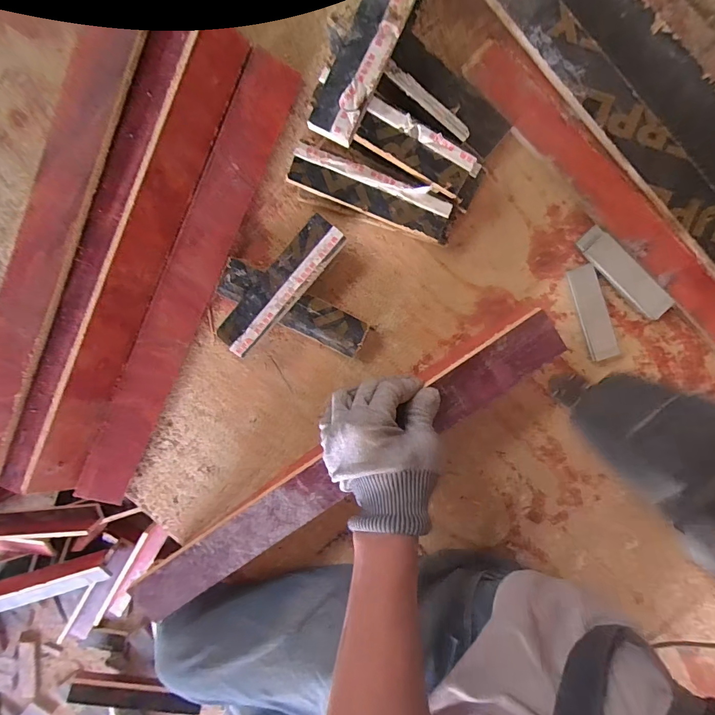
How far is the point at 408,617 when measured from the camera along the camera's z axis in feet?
0.96

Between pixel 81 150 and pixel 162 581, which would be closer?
pixel 81 150

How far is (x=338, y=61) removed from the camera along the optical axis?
35.0 cm

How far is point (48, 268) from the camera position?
1.266 ft

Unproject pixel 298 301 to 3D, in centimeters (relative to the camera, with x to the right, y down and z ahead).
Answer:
(-6.2, -5.9, 42.0)

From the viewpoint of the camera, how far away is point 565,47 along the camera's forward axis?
14.75 inches

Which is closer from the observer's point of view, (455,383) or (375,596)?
(375,596)

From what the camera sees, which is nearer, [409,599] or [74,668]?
[409,599]

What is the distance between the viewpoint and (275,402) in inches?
17.91

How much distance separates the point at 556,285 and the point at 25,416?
1.879 ft

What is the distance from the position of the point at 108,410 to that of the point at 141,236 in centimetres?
19.0

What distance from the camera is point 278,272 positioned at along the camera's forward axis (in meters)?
0.40

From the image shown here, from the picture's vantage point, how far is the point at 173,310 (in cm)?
42.1

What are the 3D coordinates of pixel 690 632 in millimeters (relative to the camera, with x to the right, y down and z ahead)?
(390, 322, 467)

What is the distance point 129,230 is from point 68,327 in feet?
0.38

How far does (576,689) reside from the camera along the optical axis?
0.955ft

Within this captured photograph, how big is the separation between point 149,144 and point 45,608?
1301mm

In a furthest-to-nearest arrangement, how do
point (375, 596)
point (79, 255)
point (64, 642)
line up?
point (64, 642), point (79, 255), point (375, 596)

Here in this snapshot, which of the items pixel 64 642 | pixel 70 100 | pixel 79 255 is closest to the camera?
pixel 70 100

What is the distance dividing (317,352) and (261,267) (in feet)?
0.36

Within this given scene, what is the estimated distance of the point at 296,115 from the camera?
410 mm

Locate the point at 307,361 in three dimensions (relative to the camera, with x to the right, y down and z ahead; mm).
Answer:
(-56, 4, 446)

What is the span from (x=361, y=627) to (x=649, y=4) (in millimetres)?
604
